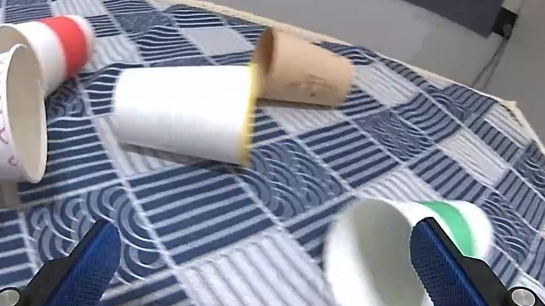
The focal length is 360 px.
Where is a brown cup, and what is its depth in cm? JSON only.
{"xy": [298, 71], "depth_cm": 31.2}
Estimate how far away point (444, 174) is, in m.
0.311
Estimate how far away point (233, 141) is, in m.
0.222
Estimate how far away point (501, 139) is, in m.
0.385
